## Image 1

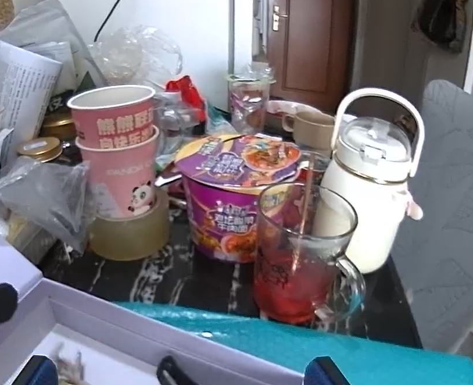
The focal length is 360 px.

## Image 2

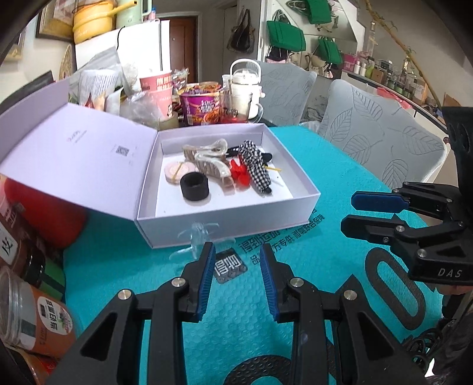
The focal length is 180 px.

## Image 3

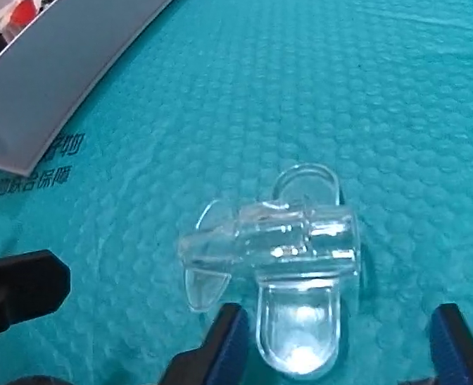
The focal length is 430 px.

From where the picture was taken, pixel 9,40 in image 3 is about 28.3 centimeters away.
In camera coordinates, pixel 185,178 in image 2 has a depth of 26.4 centimeters.
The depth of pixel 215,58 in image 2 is 243.8 centimeters.
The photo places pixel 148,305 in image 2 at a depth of 6.5 centimeters.
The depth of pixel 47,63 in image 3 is 20.6 centimeters.
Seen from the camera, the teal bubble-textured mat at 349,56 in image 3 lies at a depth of 19.4 centimeters.
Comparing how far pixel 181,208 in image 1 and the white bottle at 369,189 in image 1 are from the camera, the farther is pixel 181,208 in image 1.
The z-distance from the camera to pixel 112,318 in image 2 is 5.0 centimeters.
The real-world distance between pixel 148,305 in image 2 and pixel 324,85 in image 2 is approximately 235.0 centimeters.
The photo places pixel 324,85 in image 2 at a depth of 162.1 centimeters.
